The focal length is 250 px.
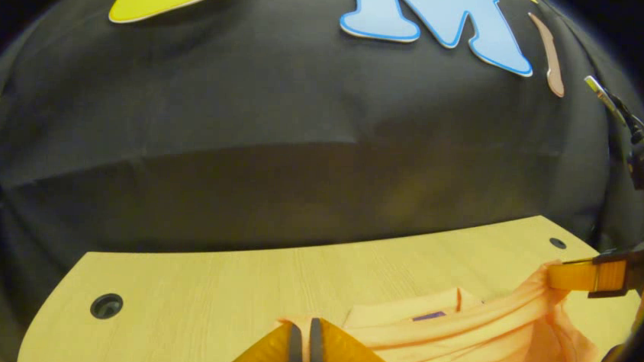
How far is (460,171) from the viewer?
0.379 metres

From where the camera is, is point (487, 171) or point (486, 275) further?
point (487, 171)

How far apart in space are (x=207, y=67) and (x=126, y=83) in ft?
0.442

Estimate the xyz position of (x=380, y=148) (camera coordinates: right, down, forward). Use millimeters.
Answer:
(84, -54, 343)

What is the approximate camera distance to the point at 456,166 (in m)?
0.375

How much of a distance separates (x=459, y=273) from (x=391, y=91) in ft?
1.025

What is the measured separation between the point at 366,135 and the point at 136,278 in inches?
16.02

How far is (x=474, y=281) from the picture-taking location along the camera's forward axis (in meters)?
0.272

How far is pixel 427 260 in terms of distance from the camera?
0.330 meters

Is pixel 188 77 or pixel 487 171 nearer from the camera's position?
pixel 188 77

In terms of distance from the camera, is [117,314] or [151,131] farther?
[151,131]

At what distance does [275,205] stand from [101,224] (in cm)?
32.4

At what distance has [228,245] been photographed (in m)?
0.349

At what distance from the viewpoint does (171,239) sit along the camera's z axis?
0.327 m

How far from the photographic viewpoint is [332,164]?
33.9 cm

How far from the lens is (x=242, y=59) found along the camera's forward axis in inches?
10.87

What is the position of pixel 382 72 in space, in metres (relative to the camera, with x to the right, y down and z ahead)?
(0.087, -0.179, 0.310)
